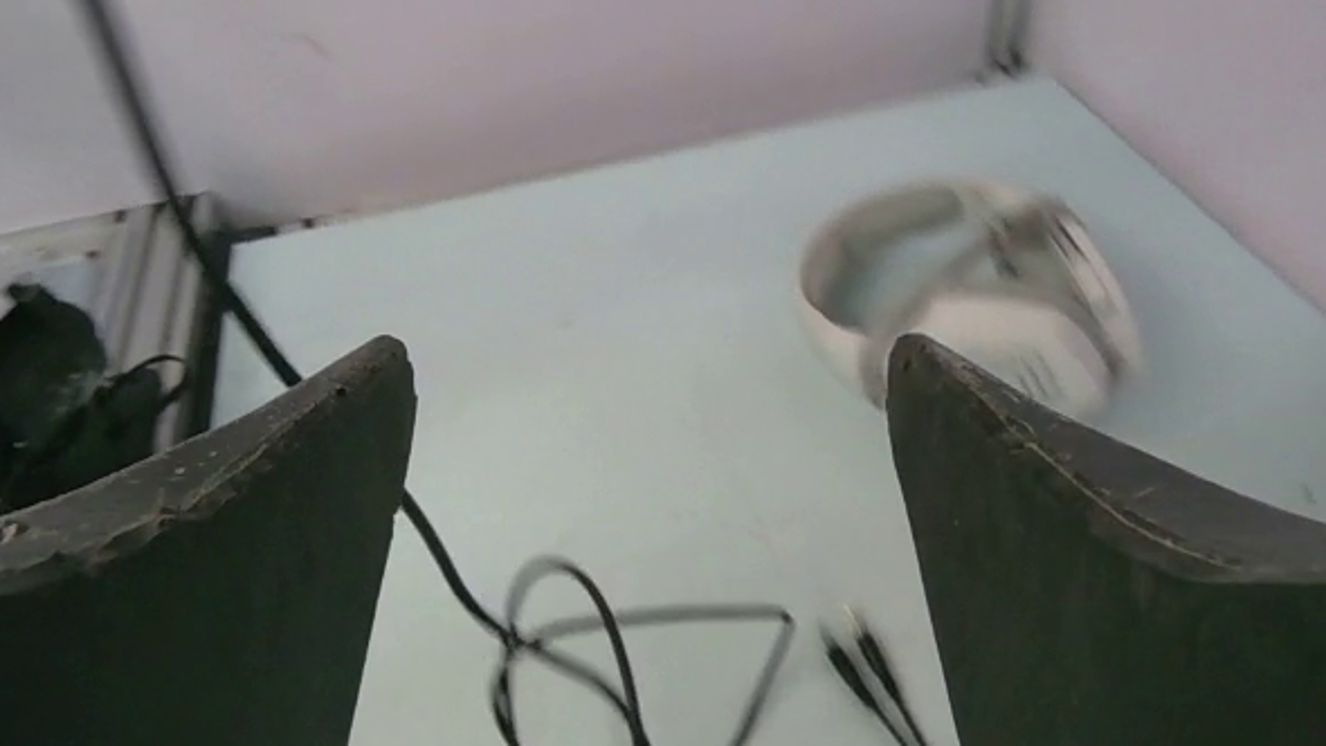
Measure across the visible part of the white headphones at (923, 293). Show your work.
Actual size ≈ 19.0 cm
Endpoints: (800, 285), (1127, 307)
Size in pixels = √((1127 - 800)² + (307 - 285)²) = 328 px
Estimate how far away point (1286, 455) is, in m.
0.54
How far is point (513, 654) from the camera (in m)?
0.49
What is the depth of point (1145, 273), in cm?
65.5
